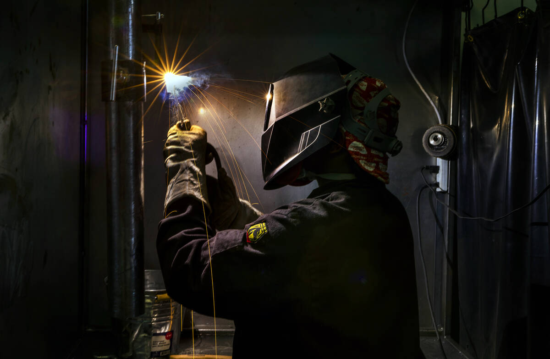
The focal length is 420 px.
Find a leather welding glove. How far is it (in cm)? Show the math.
Pixel: (186, 166)
Edges: (176, 209), (187, 122)
Size in the image = √((187 - 176)² + (209 - 122)²) = 88 px
Real size ≈ 21.3 cm
Distance from the camera = focal length × real size / size in the image = 420 × 21.3 / 88 = 101.7 cm
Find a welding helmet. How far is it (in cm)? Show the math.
Pixel: (314, 118)
Edges: (262, 159), (365, 74)
Size in the image = √((365 - 262)² + (159 - 74)²) = 134 px
Real size ≈ 30.6 cm
Distance from the camera = focal length × real size / size in the image = 420 × 30.6 / 134 = 95.9 cm
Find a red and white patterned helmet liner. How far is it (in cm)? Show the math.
Pixel: (382, 121)
Edges: (371, 77), (373, 175)
Size in the image = √((373 - 371)² + (175 - 77)²) = 98 px
Real size ≈ 21.8 cm
Distance from the camera = focal length × real size / size in the image = 420 × 21.8 / 98 = 93.4 cm
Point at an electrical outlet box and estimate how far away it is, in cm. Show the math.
Pixel: (442, 175)
Edges: (442, 159), (442, 190)
Size in the image = 190 - 159 = 31 px
Real size ≈ 12.5 cm
Distance from the camera = focal length × real size / size in the image = 420 × 12.5 / 31 = 169.4 cm
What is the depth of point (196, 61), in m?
1.697
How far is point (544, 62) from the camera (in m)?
1.211
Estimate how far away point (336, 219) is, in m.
0.834
